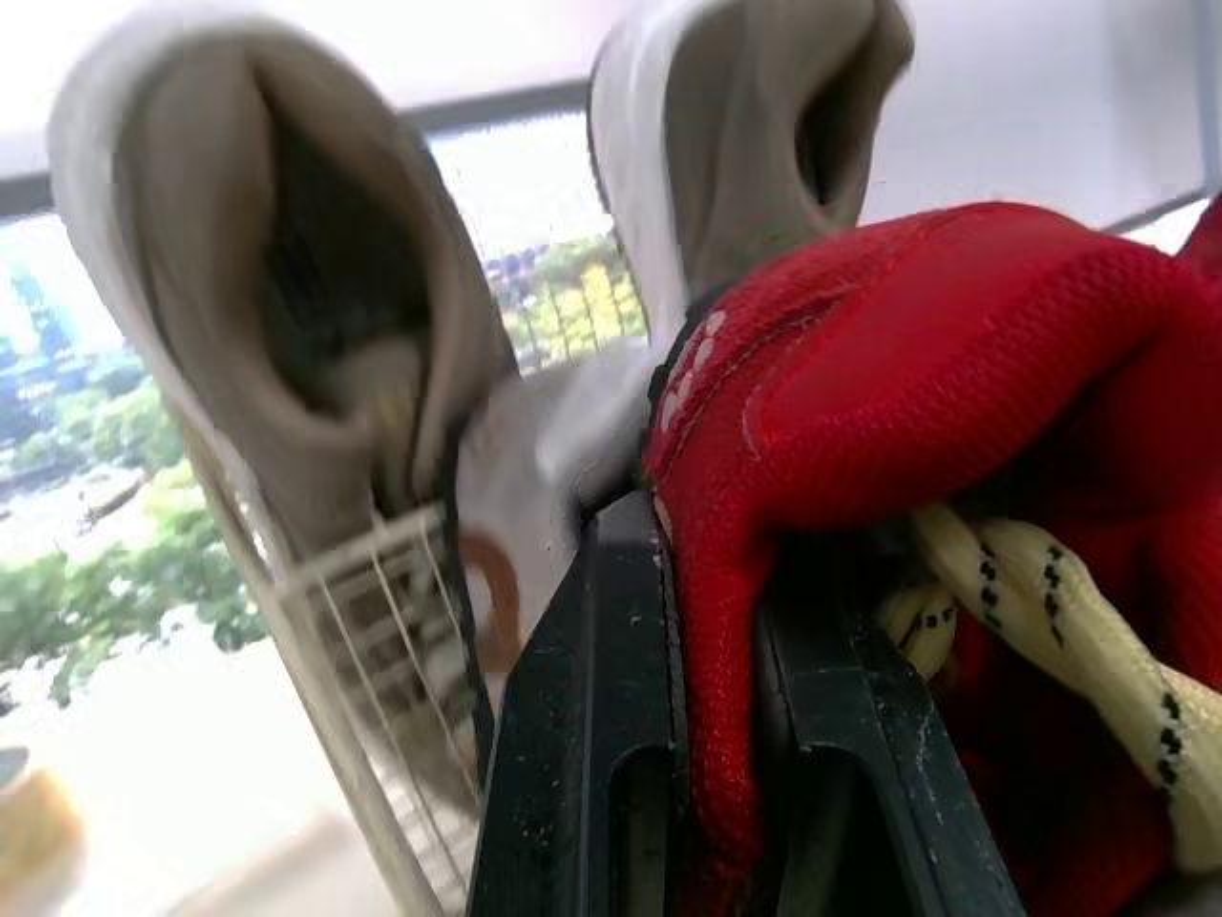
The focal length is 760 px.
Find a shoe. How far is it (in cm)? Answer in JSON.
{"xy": [732, 106], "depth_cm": 21.2}
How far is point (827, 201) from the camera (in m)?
0.232
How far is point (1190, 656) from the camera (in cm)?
6.5
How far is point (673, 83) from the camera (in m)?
0.226
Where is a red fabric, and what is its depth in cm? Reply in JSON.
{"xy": [884, 367], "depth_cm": 6.2}
